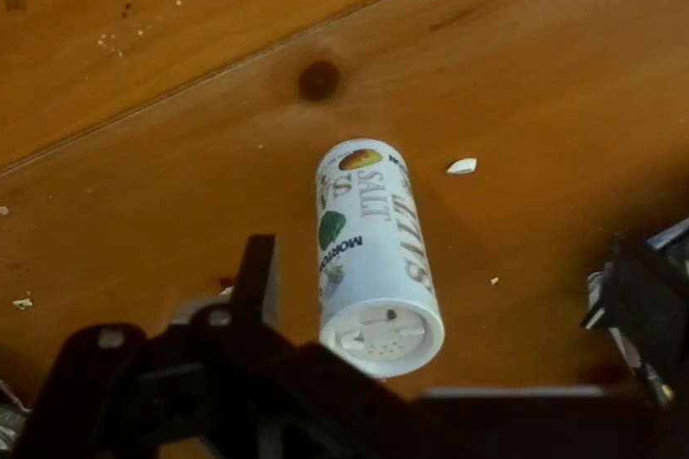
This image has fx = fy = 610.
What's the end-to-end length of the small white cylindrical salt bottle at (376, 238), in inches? ~3.8 inches
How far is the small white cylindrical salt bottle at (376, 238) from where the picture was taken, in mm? ~215 millimetres
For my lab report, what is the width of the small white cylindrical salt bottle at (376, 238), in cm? ~4.0 centimetres
